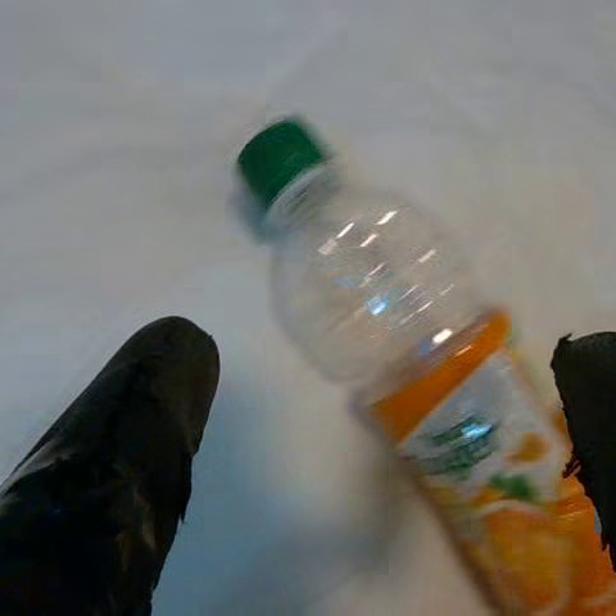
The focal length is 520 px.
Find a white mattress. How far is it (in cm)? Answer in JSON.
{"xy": [576, 135], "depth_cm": 25.7}
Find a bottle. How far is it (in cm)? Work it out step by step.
Pixel: (377, 300)
Edges: (378, 428), (511, 327)
Apparent size = sqrt((511 - 378)**2 + (428 - 327)**2) = 167 px
Actual size ~ 5.7 cm
Distance = focal length * actual size / apparent size = 520 * 5.7 / 167 = 17.7 cm
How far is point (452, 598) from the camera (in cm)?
17.2
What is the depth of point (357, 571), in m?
0.165
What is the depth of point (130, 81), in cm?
18.5
